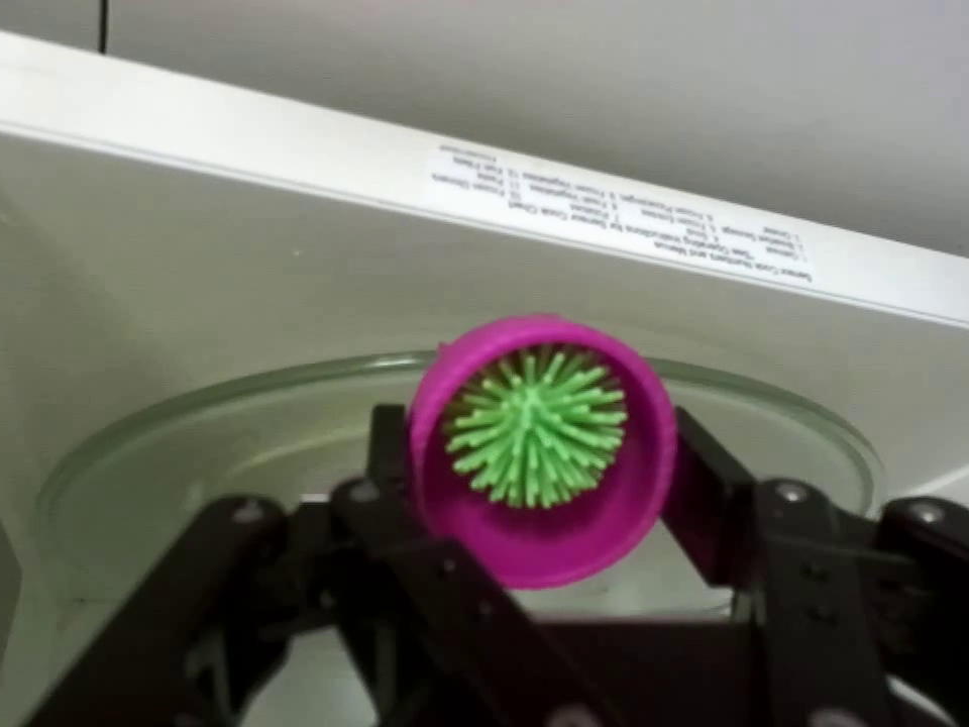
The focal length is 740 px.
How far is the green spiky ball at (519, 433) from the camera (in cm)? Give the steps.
Real span ≈ 4.0 cm
Endpoints: (452, 456), (622, 400)
Span in pixels = sqrt((622 - 452)^2 + (456 - 400)^2) = 179 px
Depth = focal length * real span / span in pixels = 740 * 4.0 / 179 = 16.5 cm
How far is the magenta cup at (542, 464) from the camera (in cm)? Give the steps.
Real span ≈ 6.3 cm
Endpoints: (542, 315), (542, 588)
Span in pixels = 588 - 315 = 273 px
Depth = focal length * real span / span in pixels = 740 * 6.3 / 273 = 17.1 cm
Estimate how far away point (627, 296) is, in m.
0.223
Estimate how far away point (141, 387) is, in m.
0.253
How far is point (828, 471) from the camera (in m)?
0.286
